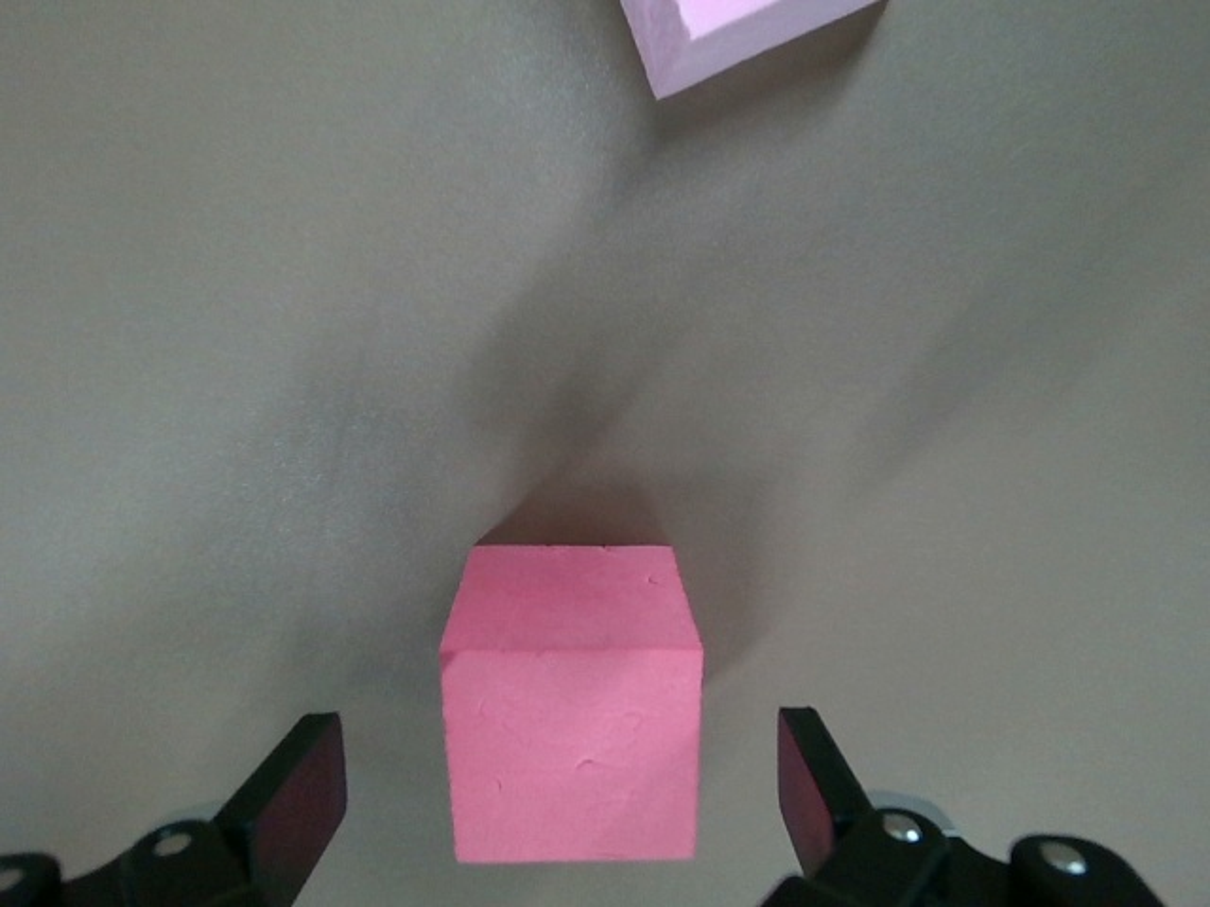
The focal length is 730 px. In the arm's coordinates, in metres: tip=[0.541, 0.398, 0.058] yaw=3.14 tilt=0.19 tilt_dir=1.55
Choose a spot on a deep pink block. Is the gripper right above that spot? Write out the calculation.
Deep pink block: pixel (573, 701)
Where the gripper would land: (561, 722)
Error right in the image ≈ 0.003 m
Error up in the image ≈ 0.010 m
Image right, in the arm's axes = (cos(yaw), sin(yaw)) = (cos(3.14), sin(3.14)) = (-1.000, 0.002)
Image up, in the arm's axes = (-sin(yaw), cos(yaw)) = (-0.002, -1.000)
Move = error right * image right + error up * image up = 0.003 * (-1.000, 0.002) + 0.010 * (-0.002, -1.000) = (-0.003, -0.010) m
Target = tip + move = (0.541, 0.398) + (-0.003, -0.010) = (0.538, 0.388) m
Distance to move = sqrt((-0.003)^2 + (-0.010)^2) = 0.010 m
Lined up (within 0.02 m)? 0.010 < 0.02, so yes
